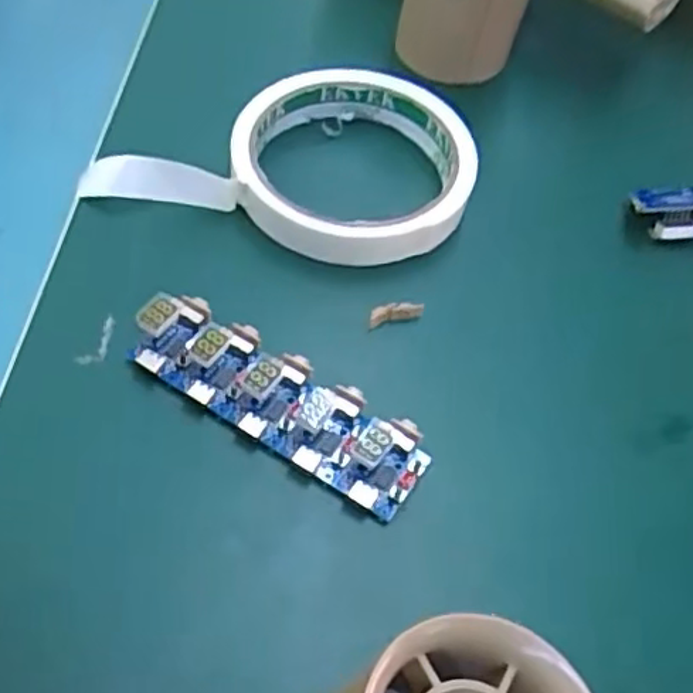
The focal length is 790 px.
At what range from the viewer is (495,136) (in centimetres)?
38.0

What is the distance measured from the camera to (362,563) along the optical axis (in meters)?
0.246

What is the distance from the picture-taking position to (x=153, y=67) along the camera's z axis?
3.194 ft

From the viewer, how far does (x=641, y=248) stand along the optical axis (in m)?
0.345

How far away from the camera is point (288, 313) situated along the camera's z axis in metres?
0.324

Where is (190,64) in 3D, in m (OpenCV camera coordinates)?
(-0.187, -0.311, 0.975)

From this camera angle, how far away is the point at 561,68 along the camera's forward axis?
40.4 cm

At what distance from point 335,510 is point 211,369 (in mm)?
65

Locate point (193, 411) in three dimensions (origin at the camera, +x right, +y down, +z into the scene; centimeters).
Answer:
(-5.4, 2.3, 27.0)

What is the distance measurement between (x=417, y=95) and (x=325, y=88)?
1.48 inches

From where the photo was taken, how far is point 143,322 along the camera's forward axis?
0.273m

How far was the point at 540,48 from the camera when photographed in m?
0.404

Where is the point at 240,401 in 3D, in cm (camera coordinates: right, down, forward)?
(-3.7, 2.0, 26.8)

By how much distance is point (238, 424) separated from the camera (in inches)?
10.38
